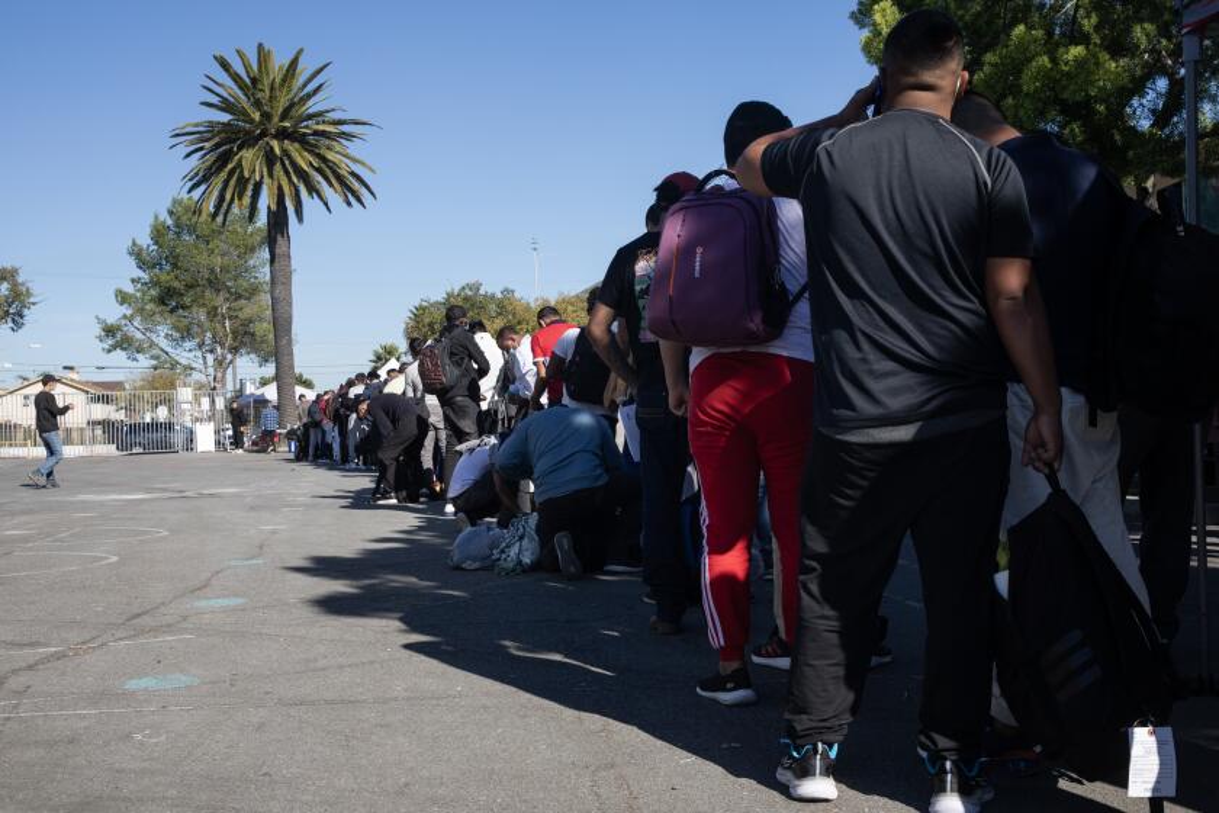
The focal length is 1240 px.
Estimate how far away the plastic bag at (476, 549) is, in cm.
818.0
